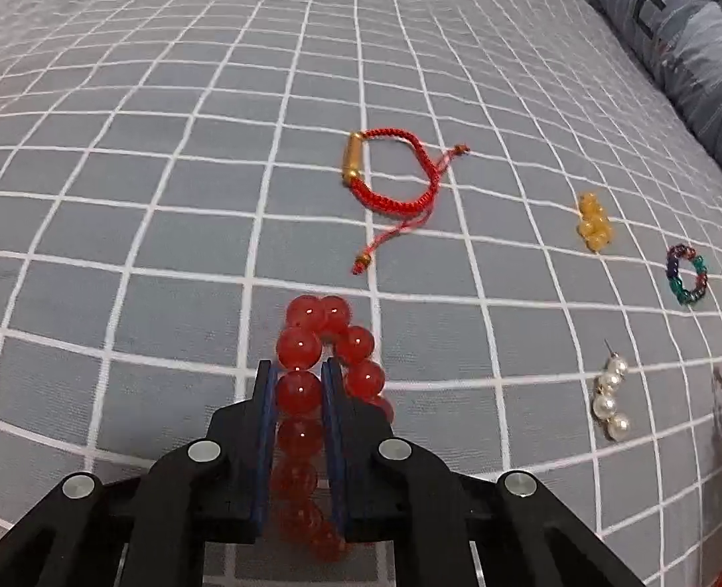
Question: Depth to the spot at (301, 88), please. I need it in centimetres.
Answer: 24.6 cm.

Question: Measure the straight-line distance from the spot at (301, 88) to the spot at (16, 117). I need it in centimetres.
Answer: 19.8 cm.

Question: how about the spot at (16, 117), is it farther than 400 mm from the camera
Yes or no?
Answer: No.

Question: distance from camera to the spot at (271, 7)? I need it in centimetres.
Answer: 33.1 cm.

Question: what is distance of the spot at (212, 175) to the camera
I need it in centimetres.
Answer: 18.4 cm.

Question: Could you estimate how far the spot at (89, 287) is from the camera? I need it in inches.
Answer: 5.3 in.

